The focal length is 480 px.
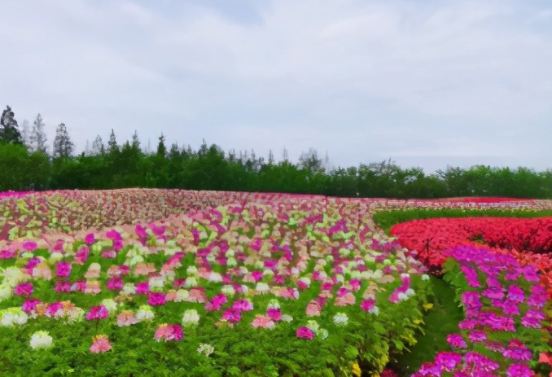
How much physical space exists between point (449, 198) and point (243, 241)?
1980 cm

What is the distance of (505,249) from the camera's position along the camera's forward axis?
8792 mm

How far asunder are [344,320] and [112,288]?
2159 millimetres

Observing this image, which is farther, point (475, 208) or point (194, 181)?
point (194, 181)

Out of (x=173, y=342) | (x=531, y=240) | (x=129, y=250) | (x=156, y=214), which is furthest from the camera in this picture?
(x=156, y=214)

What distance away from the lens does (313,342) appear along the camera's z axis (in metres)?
4.12

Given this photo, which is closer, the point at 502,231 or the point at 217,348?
the point at 217,348

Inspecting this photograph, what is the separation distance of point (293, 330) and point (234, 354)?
0.64 metres

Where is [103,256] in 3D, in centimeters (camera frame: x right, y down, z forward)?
(-219, 85, 607)

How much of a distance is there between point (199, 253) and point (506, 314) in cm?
361

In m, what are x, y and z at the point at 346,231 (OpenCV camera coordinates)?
(1.31, 0.79, 9.60)

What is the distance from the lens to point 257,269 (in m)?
5.86

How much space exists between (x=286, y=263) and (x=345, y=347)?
81.6 inches

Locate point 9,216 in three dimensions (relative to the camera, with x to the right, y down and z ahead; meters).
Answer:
(-6.50, 0.68, 11.34)

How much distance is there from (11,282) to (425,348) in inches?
167

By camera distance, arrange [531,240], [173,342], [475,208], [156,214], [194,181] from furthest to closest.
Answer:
[194,181], [475,208], [156,214], [531,240], [173,342]

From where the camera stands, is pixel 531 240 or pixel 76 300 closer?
pixel 76 300

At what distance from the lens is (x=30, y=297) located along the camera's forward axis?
4210 mm

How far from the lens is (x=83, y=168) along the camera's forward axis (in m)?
23.2

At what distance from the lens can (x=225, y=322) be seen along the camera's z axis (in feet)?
13.5

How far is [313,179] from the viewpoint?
81.0ft

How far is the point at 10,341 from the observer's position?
11.3ft

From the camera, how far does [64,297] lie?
4.33 meters
